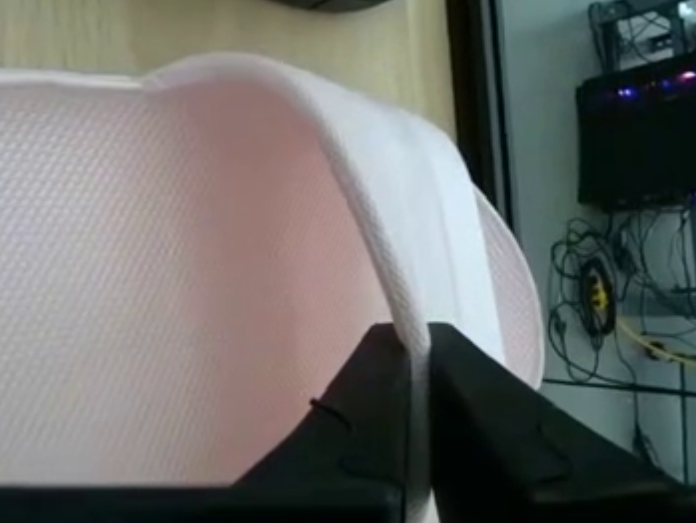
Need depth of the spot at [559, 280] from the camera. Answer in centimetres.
Approximately 207.9 centimetres
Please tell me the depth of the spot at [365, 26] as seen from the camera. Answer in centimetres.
Approximately 23.1 centimetres
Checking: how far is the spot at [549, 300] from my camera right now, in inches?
Approximately 79.6 inches
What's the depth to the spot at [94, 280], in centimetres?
Approximately 12.7 centimetres
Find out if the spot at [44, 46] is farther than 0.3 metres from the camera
No
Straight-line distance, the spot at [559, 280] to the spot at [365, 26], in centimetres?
Approximately 197.3 centimetres
